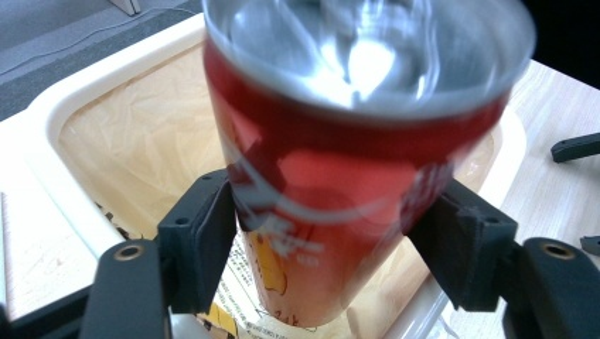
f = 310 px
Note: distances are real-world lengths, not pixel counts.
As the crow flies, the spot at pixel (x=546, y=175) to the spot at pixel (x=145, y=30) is 158.4 centimeters.
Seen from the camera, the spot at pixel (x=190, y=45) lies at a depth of 15.4 centimeters.
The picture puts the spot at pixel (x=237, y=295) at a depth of 22.1 centimeters.
